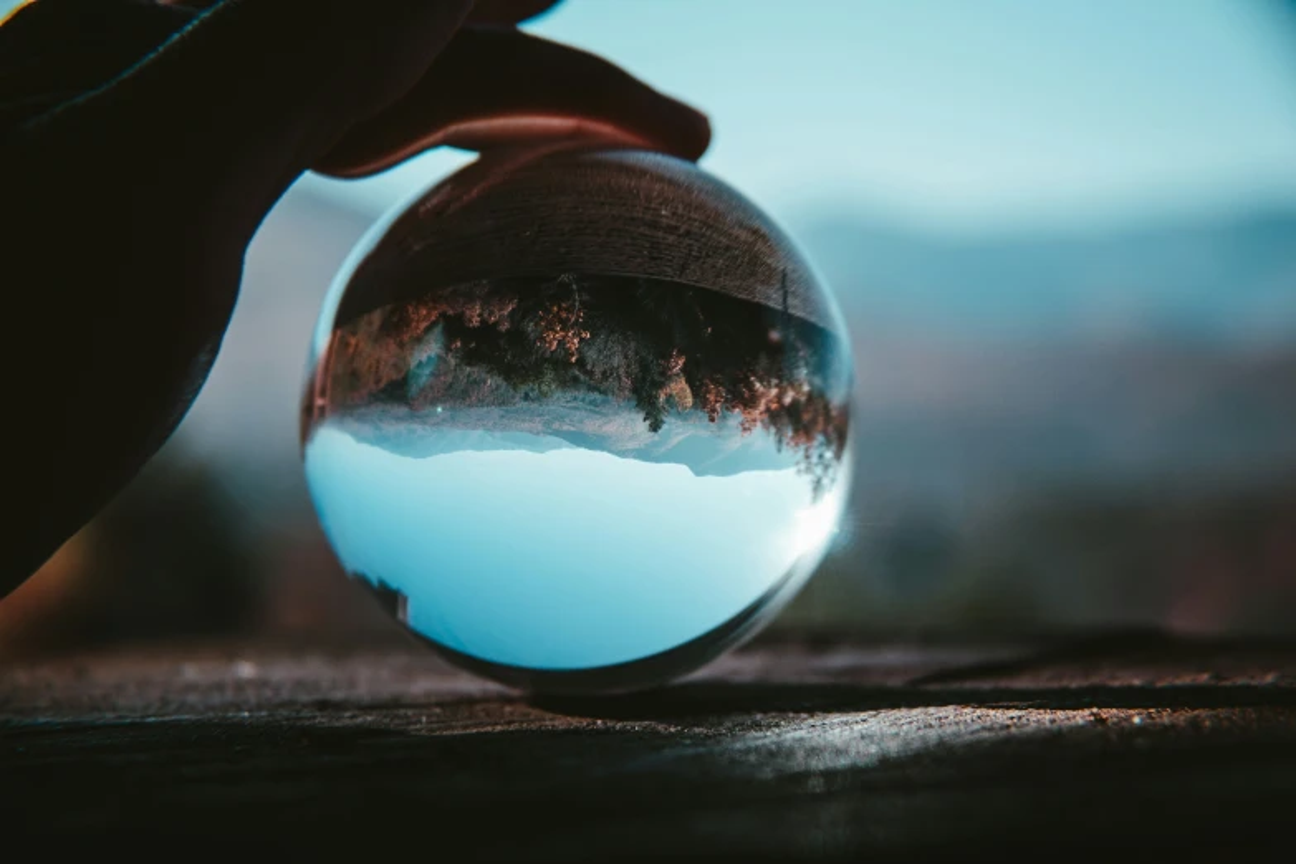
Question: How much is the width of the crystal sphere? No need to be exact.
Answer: Roughly 8 cm.

